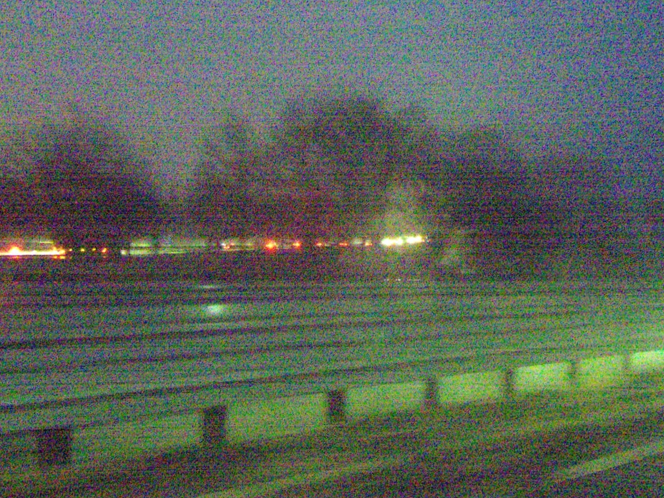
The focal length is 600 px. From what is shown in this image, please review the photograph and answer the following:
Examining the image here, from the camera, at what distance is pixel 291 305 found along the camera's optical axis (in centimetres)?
390

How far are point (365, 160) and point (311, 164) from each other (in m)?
3.09

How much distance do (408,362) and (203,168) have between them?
45564 millimetres

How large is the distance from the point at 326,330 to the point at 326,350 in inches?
5.3

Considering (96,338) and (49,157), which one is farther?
(49,157)

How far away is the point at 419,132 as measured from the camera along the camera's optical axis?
45.4 metres

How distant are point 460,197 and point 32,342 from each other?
39.5 meters

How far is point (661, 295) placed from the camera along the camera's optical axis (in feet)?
23.0

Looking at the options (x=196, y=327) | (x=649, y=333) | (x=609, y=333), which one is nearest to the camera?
(x=196, y=327)

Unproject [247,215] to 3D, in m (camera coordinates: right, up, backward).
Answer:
(-4.96, 1.90, -34.27)

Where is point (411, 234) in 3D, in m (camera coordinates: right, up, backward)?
(5.19, 0.91, -40.66)

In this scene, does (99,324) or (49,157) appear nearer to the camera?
(99,324)

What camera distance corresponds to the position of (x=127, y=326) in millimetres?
3327

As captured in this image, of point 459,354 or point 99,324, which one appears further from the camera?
point 459,354

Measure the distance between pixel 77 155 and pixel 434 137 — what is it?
25063 mm

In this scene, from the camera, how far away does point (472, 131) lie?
58.2m

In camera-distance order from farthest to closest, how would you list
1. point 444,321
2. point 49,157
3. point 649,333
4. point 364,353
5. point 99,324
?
point 49,157, point 649,333, point 444,321, point 364,353, point 99,324

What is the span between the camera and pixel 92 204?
42.0 meters

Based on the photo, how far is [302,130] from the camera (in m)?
35.1

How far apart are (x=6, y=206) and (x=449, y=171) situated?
30.2 metres

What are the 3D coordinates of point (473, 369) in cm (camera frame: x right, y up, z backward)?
(116, -96, -511)

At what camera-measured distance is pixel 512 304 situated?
543cm

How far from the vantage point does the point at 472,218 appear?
40.1 m
